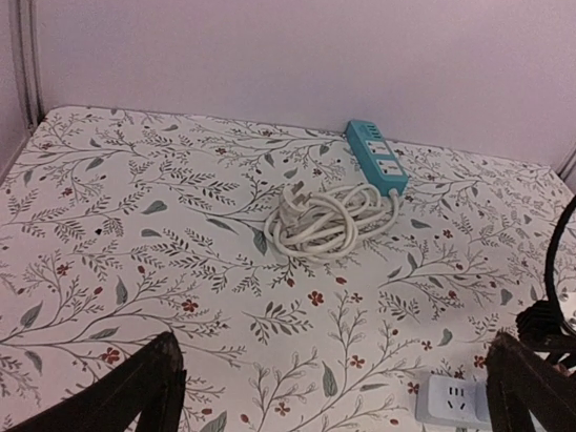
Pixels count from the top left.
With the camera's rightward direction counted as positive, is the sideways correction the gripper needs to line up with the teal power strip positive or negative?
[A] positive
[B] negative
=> A
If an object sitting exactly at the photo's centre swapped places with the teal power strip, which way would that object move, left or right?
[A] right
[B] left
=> A
